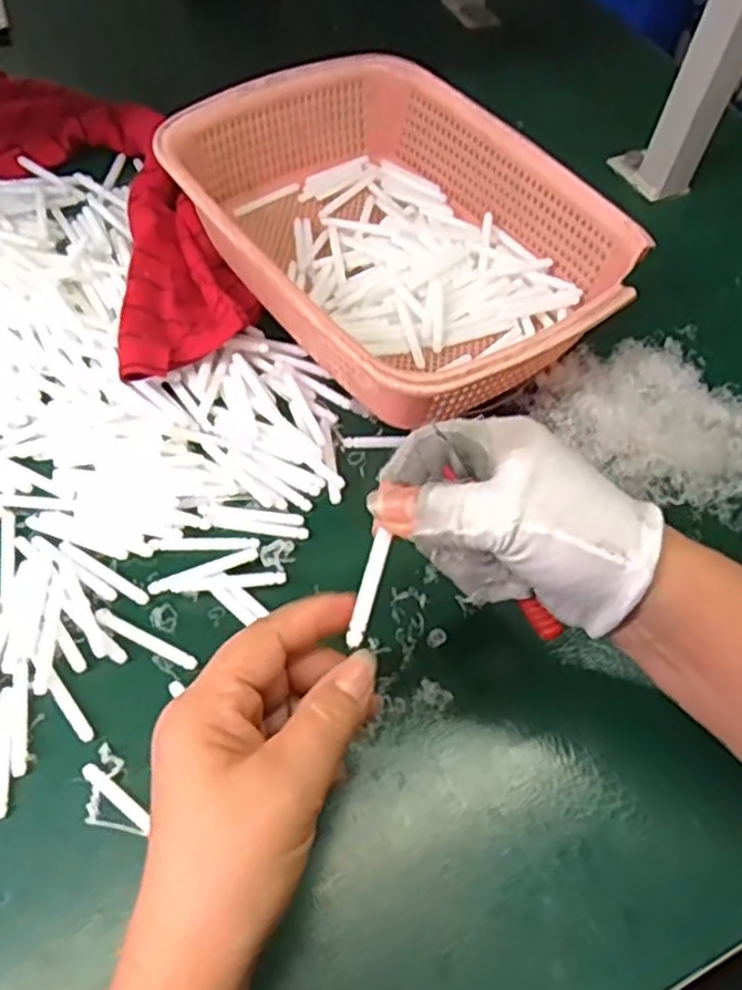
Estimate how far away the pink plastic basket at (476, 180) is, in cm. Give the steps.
Opposite edges: (260, 76), (550, 365)
Real size ≈ 27.1 cm
Apparent size = sqrt((550 - 260)^2 + (365 - 76)^2) = 409 px
Focal length ≈ 760 px
Distance = focal length * real size / apparent size = 760 * 27.1 / 409 = 50.4 cm
